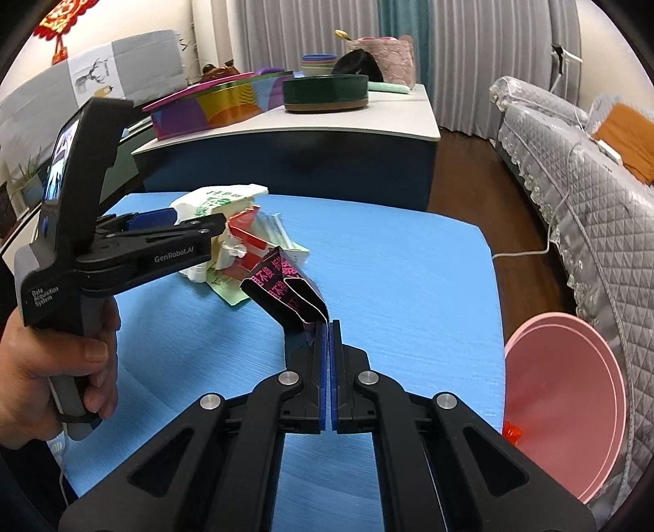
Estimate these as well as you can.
farther from camera: the black-and-pink wrapper at <285, 287> or the table at <408, 287>?
A) the black-and-pink wrapper B) the table
B) the table

The point at <503, 307> or the white paper bag at <216, 201>, which one's closer?
A) the point at <503, 307> B) the white paper bag at <216, 201>
B) the white paper bag at <216, 201>

How far does the camera sit from the point at <468, 294>?
A) 32.7 inches B) 20.5 inches C) 8.1 inches D) 12.9 inches
C) 8.1 inches

Give me the range from the camera to the point at <400, 278>.
A) 8.9 inches B) 18.9 inches
A) 8.9 inches

Distance, the table at <408, 287> to the white paper bag at <216, 201>?
A) 11.6 inches B) 7.6 inches C) 27.2 inches D) 17.8 inches
B) 7.6 inches

What distance is the point at <228, 333> from the camera at?
A) 7.7 inches B) 5.0 inches
A) 7.7 inches

